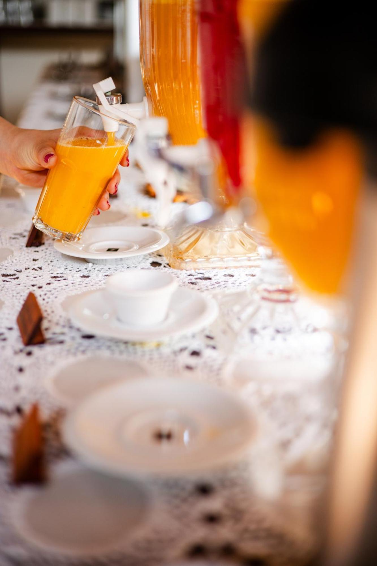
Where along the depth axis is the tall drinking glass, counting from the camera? 0.981 metres
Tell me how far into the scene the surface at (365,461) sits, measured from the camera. 0.540 metres
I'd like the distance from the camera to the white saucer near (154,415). 0.650 metres
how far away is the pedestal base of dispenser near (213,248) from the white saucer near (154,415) 0.377 metres
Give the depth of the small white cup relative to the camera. 0.760 metres
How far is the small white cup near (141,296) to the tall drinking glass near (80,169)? 0.274 metres
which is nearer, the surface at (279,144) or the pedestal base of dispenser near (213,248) the surface at (279,144)
